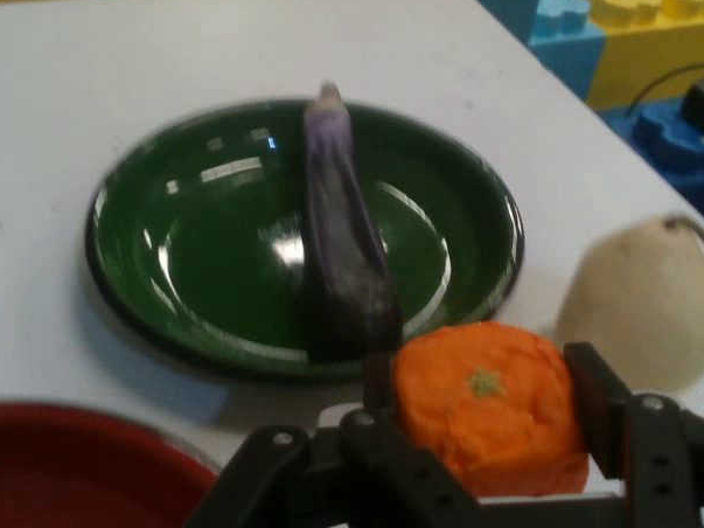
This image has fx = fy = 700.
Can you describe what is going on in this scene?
A black gripper is holding an orange, pumpkin-like toy above a white table. Behind it, a purple eggplant lies across a green dish, with a pale, pear-shaped object to the right and part of a red dish at the lower left. Blue and yellow toy building blocks can be seen in the upper right corner.
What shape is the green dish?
The green dish is round.
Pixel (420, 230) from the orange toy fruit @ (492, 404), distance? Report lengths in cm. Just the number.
25.1
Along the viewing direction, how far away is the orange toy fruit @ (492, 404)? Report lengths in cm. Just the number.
16.5
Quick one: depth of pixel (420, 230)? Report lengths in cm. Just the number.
41.1
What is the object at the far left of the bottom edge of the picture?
It looks like part of a red dish, such as a plate or bowl.
